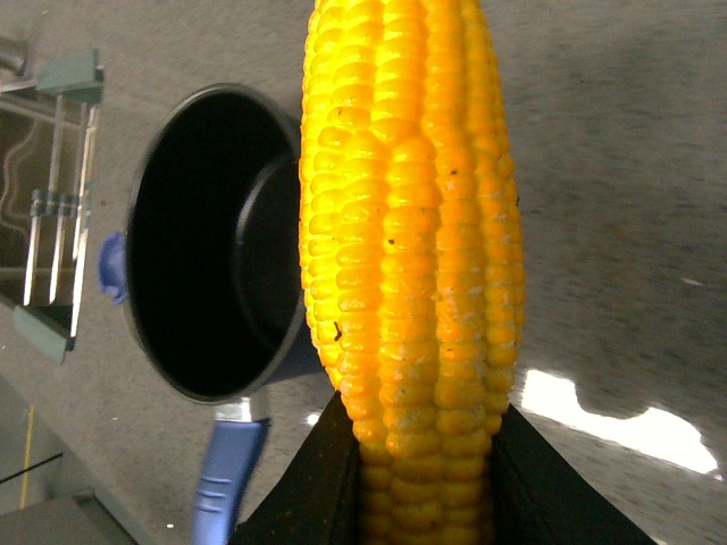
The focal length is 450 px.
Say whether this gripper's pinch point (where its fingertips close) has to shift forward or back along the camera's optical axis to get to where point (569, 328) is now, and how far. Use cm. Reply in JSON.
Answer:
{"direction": "forward", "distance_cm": 10.9}

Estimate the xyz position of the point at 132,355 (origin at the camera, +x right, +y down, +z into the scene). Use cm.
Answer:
(-23.3, 7.9, 45.2)

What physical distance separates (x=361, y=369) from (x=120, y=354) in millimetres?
473

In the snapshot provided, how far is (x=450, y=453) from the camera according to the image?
0.236 feet

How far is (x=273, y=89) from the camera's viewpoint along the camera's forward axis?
330mm

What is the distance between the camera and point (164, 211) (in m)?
0.304

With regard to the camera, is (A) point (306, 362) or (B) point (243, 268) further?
(B) point (243, 268)

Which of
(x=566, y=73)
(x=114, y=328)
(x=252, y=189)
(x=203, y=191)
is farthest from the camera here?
(x=114, y=328)

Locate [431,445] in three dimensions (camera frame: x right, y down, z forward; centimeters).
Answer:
(1.1, 2.7, 7.2)

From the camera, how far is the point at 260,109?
242 millimetres

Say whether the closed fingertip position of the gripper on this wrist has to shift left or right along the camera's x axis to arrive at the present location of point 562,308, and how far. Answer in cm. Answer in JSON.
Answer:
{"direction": "right", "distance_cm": 8.5}

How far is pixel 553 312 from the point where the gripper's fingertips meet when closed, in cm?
14.0

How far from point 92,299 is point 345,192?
534 mm

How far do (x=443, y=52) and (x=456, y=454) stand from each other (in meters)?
0.068

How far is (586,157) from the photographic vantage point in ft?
0.675

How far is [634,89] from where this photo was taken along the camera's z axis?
0.638 ft

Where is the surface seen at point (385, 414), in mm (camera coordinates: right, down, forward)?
(3, 22, 73)

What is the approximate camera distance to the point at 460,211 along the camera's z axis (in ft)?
0.242

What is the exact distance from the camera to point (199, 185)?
309mm

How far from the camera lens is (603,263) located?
0.660 ft

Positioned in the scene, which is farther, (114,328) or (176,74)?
(114,328)

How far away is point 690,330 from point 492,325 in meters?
0.154

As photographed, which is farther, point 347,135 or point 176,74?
point 176,74

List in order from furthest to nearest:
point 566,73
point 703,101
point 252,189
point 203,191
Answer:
point 252,189 > point 203,191 > point 566,73 > point 703,101

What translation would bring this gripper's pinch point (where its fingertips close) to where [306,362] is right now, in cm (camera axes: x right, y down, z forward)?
(-3.7, 2.0, 12.4)

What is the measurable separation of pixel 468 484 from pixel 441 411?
1.3 cm

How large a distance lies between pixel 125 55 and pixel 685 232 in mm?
526
